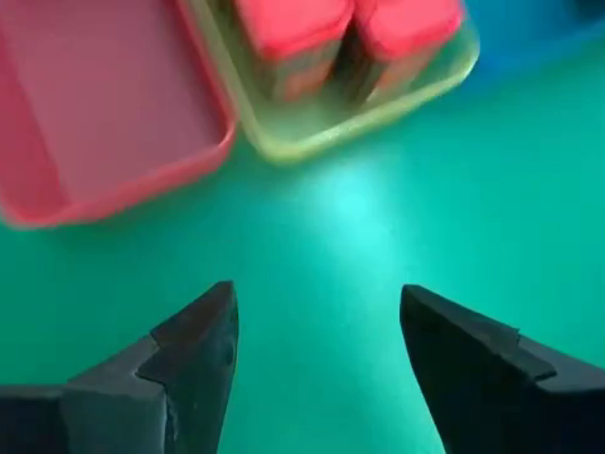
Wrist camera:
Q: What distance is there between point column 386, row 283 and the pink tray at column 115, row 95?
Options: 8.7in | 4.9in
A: 8.7in
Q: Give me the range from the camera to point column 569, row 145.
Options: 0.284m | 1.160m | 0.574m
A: 0.284m
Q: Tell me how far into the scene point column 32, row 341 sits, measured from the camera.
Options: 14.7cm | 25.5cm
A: 25.5cm
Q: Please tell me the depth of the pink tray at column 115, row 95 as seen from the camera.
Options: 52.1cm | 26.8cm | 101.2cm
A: 26.8cm
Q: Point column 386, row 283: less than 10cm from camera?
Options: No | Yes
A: No
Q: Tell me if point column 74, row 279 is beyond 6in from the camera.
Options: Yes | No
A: Yes
